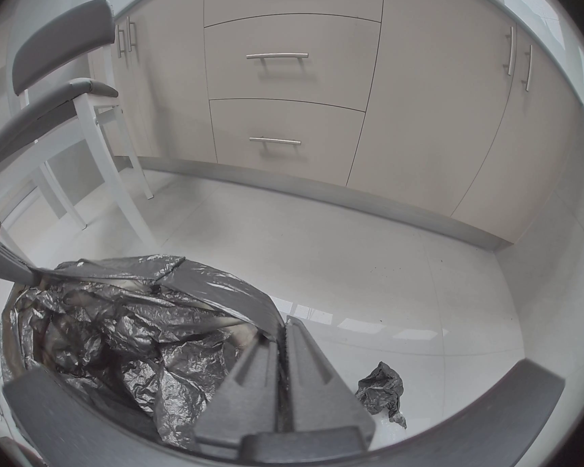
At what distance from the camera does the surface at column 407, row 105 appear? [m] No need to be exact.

Approx. 0.31 m.

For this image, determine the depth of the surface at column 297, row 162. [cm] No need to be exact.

Approx. 50 cm.

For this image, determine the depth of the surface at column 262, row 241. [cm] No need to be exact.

Approx. 49 cm.

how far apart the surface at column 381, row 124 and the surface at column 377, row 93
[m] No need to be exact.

Approx. 0.08 m.

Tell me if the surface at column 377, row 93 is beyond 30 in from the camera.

No.

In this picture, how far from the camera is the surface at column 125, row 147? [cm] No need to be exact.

Approx. 41 cm.

